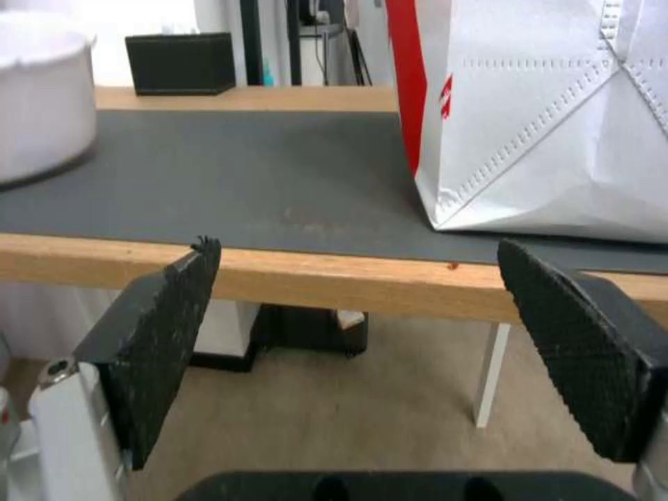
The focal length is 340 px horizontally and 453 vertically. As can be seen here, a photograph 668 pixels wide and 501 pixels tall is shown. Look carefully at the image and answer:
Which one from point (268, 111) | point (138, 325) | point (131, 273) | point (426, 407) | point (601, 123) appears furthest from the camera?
point (426, 407)

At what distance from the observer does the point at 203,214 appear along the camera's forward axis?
0.331 meters

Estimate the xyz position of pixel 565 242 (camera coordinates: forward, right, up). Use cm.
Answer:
(26.8, 18.1, 0.6)

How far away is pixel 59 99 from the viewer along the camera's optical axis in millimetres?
393

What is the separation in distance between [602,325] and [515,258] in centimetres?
3.9

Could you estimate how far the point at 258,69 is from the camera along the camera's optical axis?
1.012 m

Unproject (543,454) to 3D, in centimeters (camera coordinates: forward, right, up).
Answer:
(106.1, 64.9, -47.8)

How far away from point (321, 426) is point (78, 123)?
0.947m

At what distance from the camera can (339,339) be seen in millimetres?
1354

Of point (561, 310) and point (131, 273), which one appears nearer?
point (561, 310)

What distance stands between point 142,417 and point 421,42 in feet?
0.844

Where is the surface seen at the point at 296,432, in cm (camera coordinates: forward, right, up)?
(112.1, -13.1, -44.7)

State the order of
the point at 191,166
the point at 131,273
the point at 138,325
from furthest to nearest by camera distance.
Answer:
the point at 191,166
the point at 131,273
the point at 138,325

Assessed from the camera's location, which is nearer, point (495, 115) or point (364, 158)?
point (495, 115)

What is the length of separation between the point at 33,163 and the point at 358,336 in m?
1.100

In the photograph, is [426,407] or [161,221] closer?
[161,221]

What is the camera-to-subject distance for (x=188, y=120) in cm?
60.4

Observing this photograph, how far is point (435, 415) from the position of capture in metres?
1.157

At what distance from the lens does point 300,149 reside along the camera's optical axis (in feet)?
1.532

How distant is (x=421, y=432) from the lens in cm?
111.5

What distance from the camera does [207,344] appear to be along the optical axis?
1307 millimetres

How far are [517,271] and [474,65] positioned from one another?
16.6 centimetres

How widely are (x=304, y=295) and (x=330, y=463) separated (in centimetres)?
90.1
